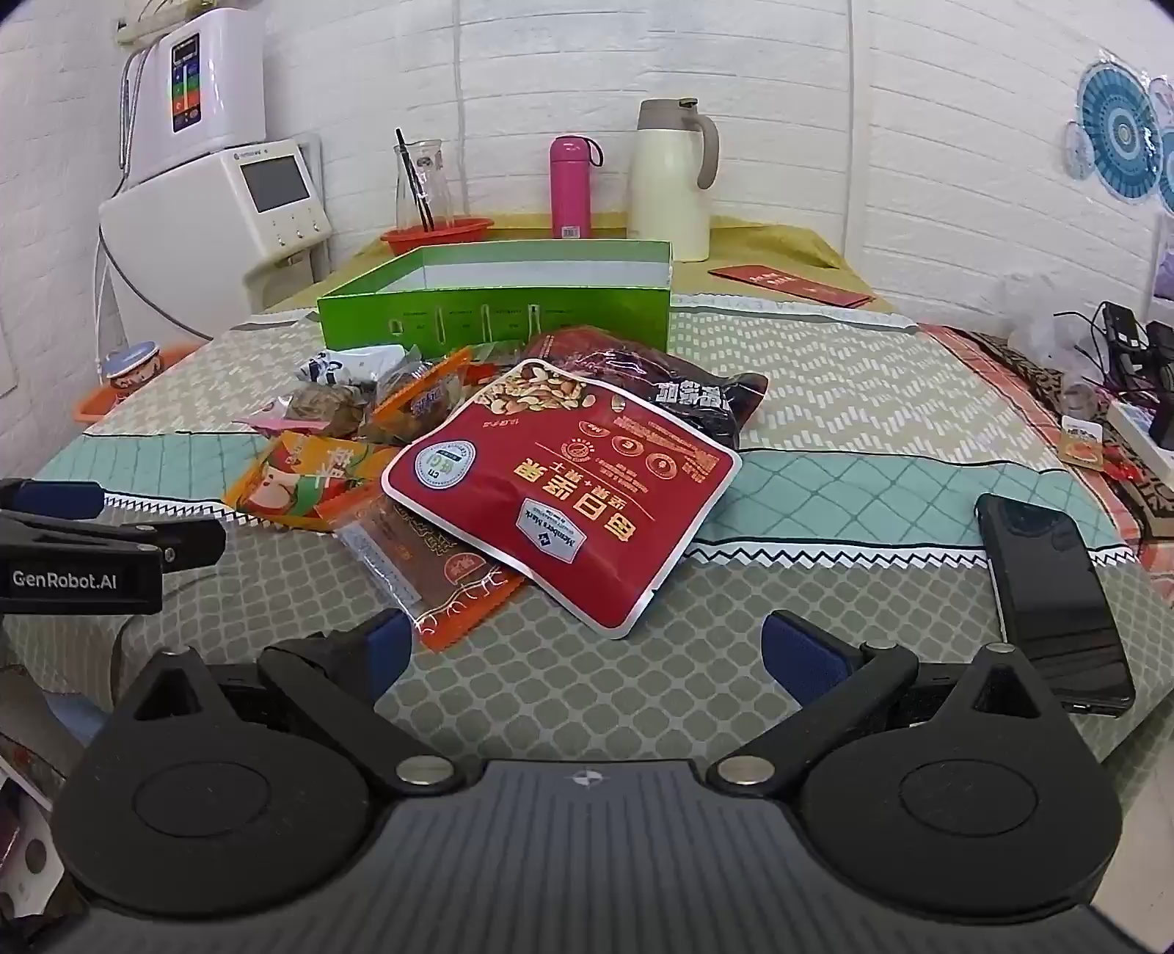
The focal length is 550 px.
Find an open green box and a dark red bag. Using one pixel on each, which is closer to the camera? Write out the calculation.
Open green box: pixel (500, 309), depth ≈ 37.0 cm
Dark red bag: pixel (661, 375), depth ≈ 30.6 cm
Compare the depths: 30.6 < 37.0
Closer to the camera: dark red bag
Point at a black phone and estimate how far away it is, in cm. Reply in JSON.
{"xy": [1050, 595], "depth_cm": 18.3}
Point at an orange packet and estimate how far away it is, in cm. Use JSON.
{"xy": [309, 478], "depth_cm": 24.6}
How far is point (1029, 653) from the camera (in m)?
0.16
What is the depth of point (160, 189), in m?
0.63
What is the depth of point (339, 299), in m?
0.38
